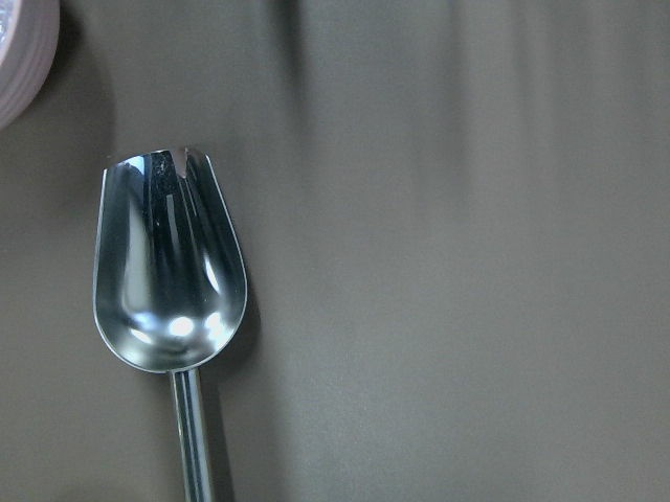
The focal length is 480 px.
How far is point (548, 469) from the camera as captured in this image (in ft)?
1.17

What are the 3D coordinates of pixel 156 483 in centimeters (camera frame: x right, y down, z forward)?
(-13.2, 17.2, 35.4)

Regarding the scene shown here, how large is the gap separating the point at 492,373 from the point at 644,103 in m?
0.22

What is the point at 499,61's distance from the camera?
33.9 centimetres

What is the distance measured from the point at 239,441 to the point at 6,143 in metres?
0.27

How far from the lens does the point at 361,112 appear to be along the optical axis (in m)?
0.34

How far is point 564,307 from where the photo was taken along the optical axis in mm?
349

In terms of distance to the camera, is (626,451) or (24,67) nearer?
(24,67)

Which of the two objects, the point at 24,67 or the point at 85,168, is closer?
the point at 24,67

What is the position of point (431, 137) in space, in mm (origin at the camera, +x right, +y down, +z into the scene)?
(67, -79, 341)

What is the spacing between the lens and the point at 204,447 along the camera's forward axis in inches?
11.93

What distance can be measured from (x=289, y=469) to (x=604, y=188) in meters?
0.30

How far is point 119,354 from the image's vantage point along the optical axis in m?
0.30

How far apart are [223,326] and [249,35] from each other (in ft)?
0.66

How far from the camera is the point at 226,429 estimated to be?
13.87 inches

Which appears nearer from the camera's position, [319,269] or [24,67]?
[24,67]

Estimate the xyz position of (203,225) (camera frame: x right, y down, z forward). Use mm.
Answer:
(-89, -16, 323)

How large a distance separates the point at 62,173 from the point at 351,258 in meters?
0.21

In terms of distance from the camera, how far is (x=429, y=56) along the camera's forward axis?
1.108 feet

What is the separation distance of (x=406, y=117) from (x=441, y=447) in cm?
24.0

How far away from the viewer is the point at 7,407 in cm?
35.0
